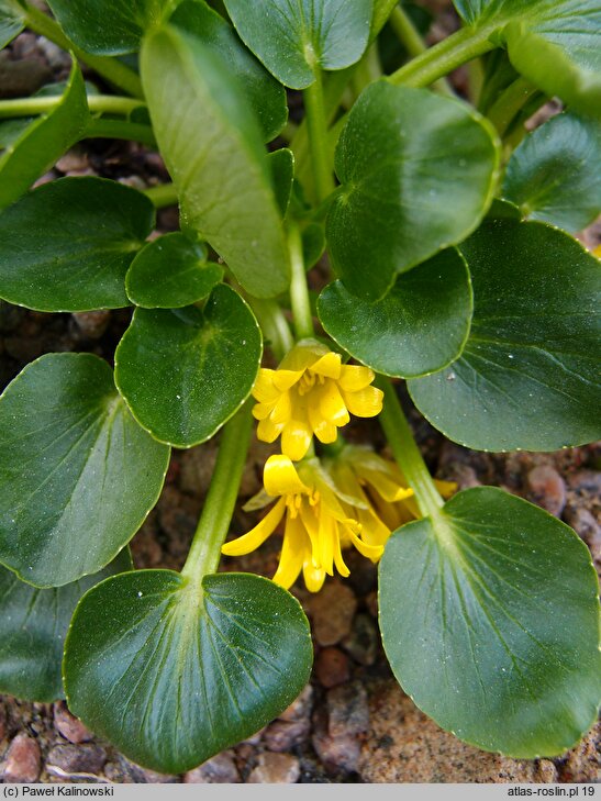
| depth of the yellow flower cluster @ (327,482) (cm) | 19 |
| true width of the rounded leaf @ (185,663) (cm) | 4 |
| closer: the green leaf @ (216,158) or the green stem @ (221,496) | green leaf |
| true width of the yellow flower cluster @ (327,482) (cm) | 4 |
| object width the yellow flower @ (308,524) (cm) | 2 |
| estimated depth of the yellow flower @ (308,524) (cm) | 19 |
